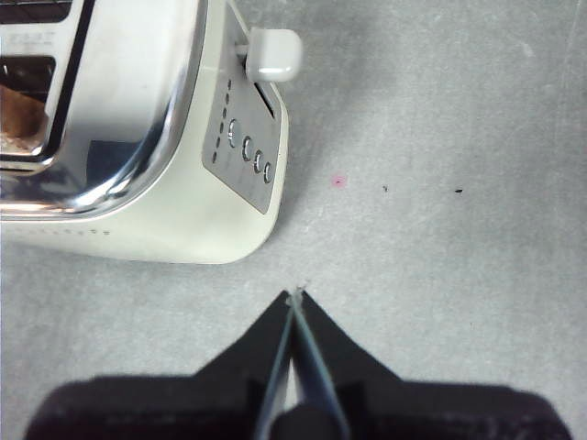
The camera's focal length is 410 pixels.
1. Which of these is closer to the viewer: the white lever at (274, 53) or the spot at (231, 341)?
The white lever at (274, 53) is in front.
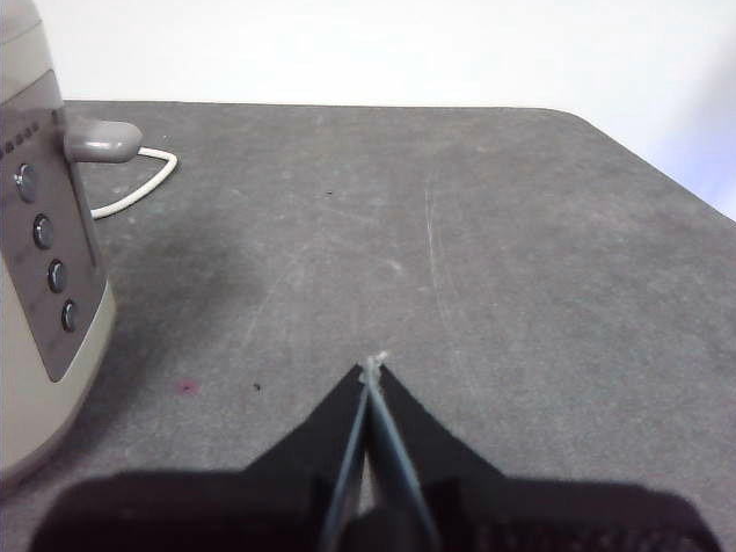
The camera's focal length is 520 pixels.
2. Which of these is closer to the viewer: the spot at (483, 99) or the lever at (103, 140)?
The lever at (103, 140) is in front.
